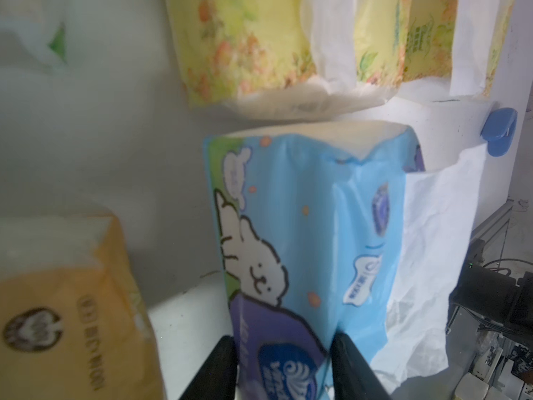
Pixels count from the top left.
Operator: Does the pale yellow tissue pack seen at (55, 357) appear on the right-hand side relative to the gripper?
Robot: No.
